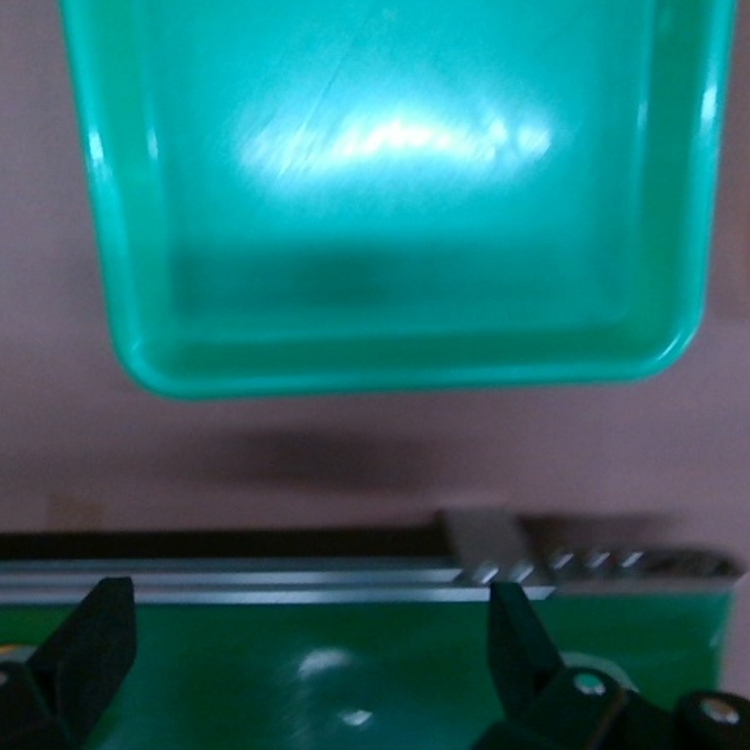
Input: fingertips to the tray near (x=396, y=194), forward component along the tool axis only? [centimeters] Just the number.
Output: 11.9
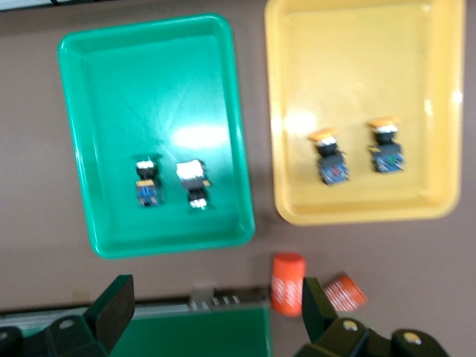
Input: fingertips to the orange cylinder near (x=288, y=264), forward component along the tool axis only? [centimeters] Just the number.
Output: 25.5
